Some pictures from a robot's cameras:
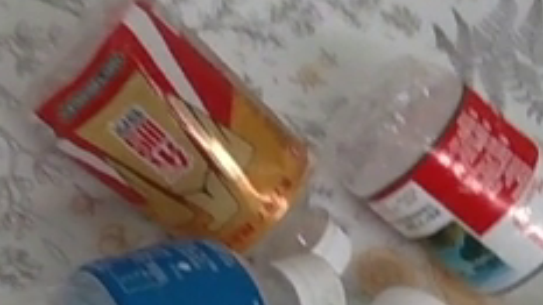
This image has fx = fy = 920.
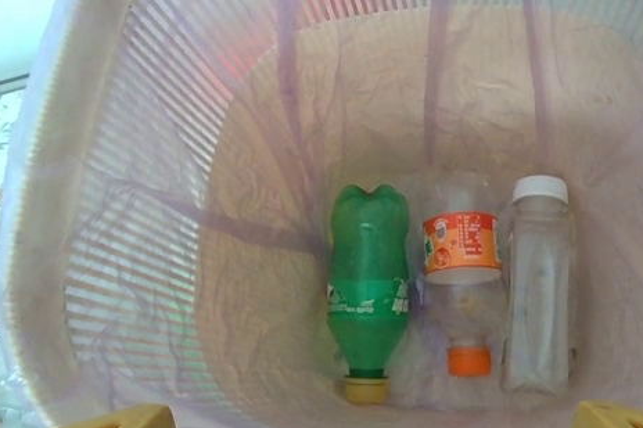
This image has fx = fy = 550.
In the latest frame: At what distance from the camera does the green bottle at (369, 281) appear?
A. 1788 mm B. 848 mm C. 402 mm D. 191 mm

C. 402 mm

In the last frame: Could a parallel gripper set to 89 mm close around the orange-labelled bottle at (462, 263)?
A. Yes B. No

A. Yes

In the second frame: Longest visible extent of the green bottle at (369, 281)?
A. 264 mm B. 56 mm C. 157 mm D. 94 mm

C. 157 mm

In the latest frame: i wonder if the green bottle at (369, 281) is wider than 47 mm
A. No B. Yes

B. Yes

